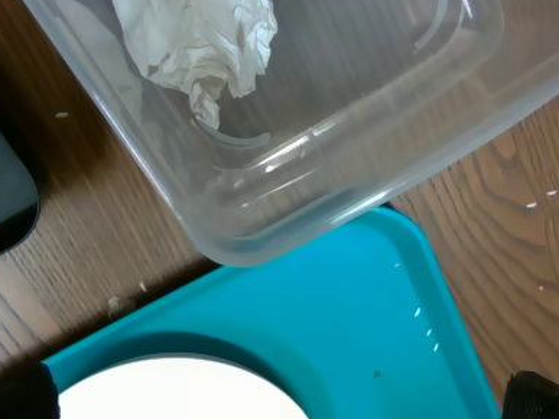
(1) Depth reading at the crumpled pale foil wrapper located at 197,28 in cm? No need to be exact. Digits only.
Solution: 19
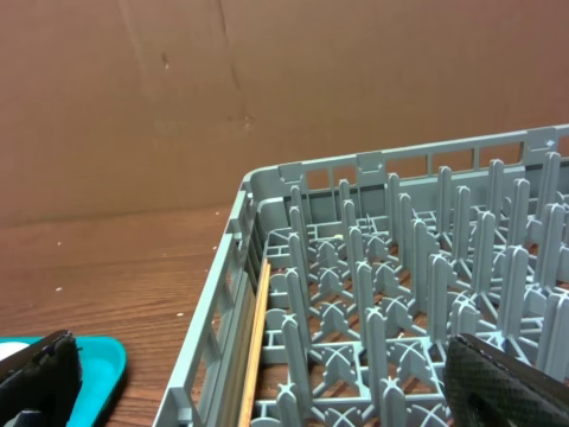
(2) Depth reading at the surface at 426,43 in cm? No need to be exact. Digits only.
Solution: 53
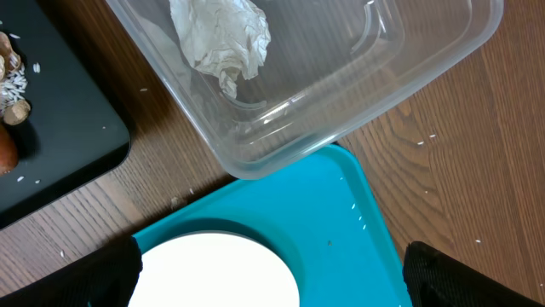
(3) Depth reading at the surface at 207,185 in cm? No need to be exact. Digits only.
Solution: 27
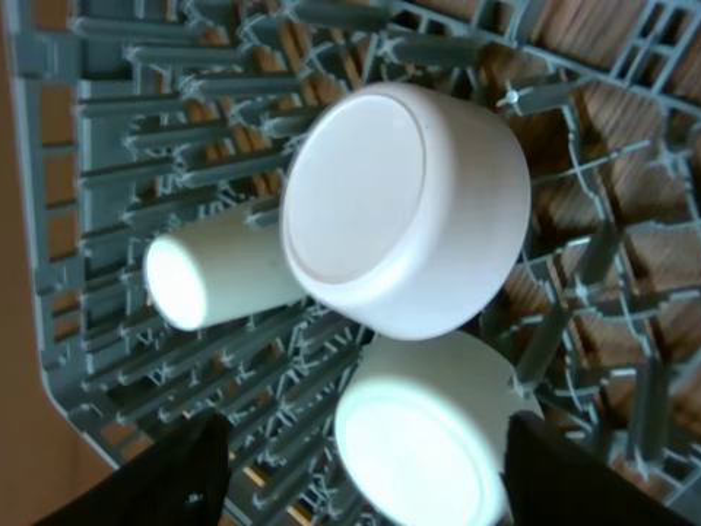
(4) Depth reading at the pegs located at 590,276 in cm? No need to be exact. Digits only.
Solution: 22
